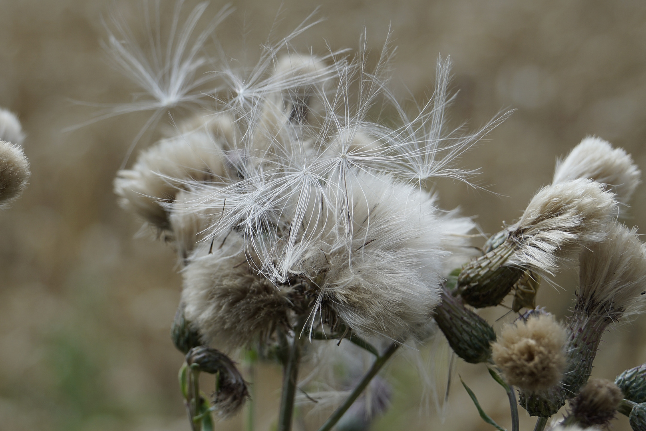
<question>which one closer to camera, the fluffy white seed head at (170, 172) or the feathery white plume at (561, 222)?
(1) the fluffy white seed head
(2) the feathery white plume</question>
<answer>2</answer>
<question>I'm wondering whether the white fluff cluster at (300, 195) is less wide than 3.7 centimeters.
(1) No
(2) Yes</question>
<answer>1</answer>
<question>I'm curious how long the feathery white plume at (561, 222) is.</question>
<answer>2.1 centimeters</answer>
